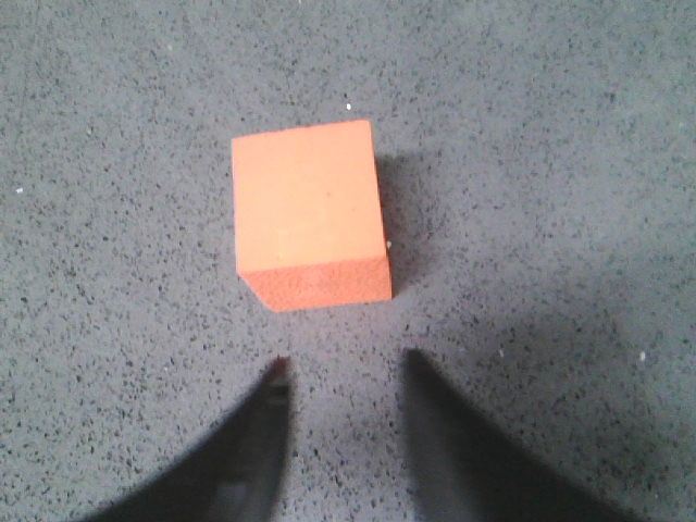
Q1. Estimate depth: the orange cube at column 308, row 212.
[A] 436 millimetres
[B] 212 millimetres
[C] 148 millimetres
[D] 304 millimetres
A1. [B]

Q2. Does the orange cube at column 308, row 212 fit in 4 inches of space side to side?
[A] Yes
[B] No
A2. [A]

